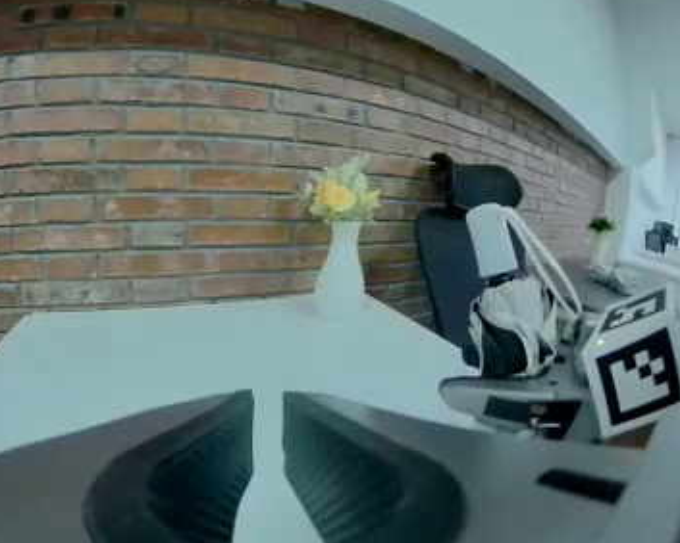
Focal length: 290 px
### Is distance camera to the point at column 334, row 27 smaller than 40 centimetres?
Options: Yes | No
No

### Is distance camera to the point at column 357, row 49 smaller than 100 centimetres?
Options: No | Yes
Yes

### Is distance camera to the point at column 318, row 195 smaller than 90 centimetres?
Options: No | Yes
Yes

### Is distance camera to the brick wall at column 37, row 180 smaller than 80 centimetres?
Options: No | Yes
Yes

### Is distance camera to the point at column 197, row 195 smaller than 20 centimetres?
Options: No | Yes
No

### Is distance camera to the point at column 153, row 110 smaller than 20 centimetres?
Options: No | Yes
No

